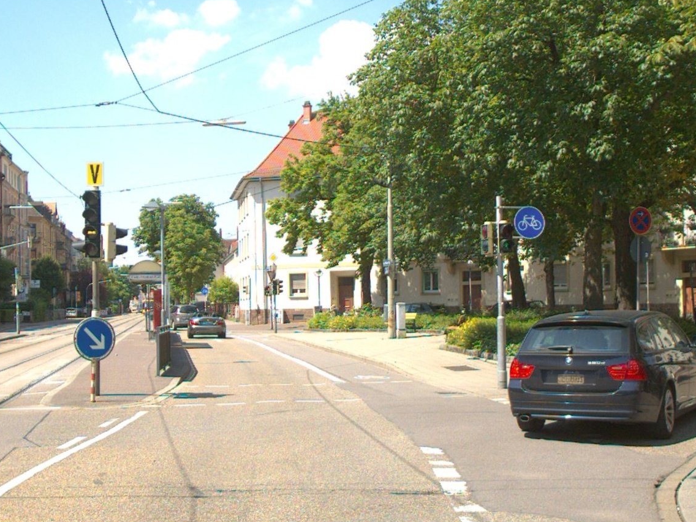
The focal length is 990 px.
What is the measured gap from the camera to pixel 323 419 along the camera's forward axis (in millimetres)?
13603

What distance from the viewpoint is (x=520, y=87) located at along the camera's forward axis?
27.6m

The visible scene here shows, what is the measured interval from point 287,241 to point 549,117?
144ft

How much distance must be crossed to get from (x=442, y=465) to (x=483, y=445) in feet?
4.76

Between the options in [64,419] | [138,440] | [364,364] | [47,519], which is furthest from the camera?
[364,364]

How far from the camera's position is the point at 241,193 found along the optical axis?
260 feet

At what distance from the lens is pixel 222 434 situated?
39.3 ft

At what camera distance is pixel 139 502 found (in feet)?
24.9

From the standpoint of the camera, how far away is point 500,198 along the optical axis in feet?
78.7

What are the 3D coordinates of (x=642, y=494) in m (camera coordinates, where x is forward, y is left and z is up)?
(8.41, -2.45, -1.86)

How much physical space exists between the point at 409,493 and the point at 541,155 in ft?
50.3

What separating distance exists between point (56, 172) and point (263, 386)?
6.05 metres

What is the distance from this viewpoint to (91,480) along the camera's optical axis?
28.4ft

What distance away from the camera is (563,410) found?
35.9 feet

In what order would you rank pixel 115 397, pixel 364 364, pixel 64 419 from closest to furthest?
pixel 64 419, pixel 115 397, pixel 364 364

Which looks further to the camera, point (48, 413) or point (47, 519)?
point (48, 413)

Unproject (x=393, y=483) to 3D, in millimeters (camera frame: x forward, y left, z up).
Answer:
(8725, -401, -1866)

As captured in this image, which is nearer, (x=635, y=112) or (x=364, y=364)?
(x=635, y=112)

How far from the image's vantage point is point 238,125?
1516 inches

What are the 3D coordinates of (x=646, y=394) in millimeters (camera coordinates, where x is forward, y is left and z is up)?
(10742, -3166, -1359)

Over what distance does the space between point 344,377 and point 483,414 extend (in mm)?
8561

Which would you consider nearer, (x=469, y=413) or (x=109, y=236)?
(x=469, y=413)

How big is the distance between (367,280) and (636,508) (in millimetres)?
58325
